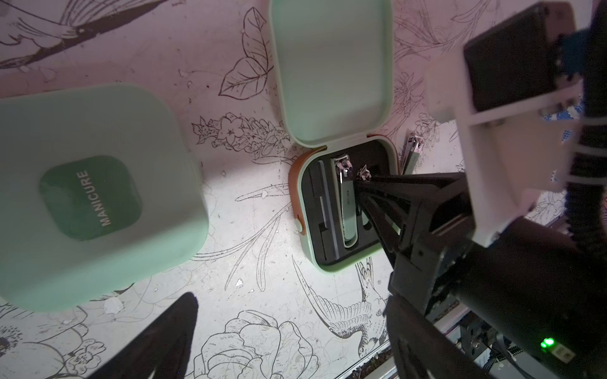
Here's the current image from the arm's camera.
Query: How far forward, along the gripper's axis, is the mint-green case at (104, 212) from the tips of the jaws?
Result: Ignoring sideways offset, the mint-green case at (104, 212) is ahead of the fingertips along the tool axis by 3.9 centimeters.
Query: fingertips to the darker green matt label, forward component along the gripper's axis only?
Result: Moving straight along its axis, the tool tip reaches the level of the darker green matt label after 4.0 centimeters.
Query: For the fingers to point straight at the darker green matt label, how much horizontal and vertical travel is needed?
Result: In the wrist camera view, aligning the jaws with the darker green matt label takes a move of 11.2 centimeters to the left and 3.2 centimeters up.
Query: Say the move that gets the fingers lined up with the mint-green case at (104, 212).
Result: Pointing the fingers straight at the mint-green case at (104, 212) calls for a shift of 10.7 centimeters to the left and 2.1 centimeters up.
